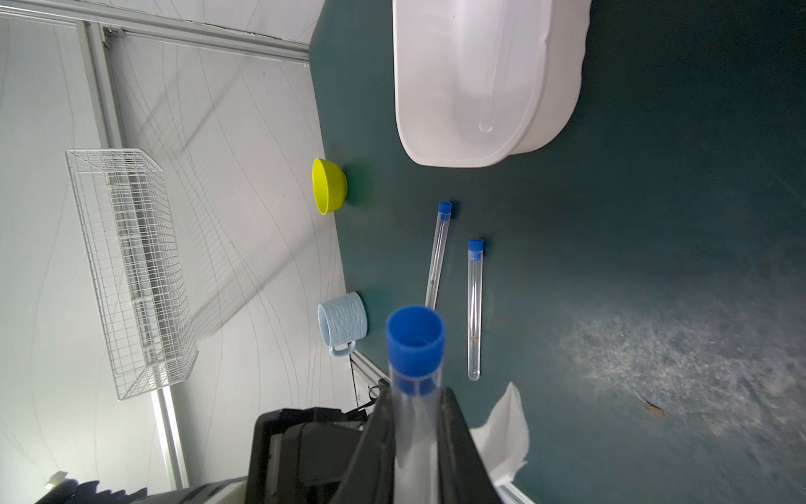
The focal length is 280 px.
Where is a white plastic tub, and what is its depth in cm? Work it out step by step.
Location: (488, 58)
Edges: (395, 83), (580, 83)
Size in the image = 580 - 395 = 185 px
Physical size ~ 15.6 cm
Distance = focal length * physical size / size in the image = 280 * 15.6 / 185 = 23.6 cm
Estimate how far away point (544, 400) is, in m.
0.262
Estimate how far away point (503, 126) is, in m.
0.254
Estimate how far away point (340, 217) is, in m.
0.675
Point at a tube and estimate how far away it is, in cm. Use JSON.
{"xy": [474, 244], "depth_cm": 29.4}
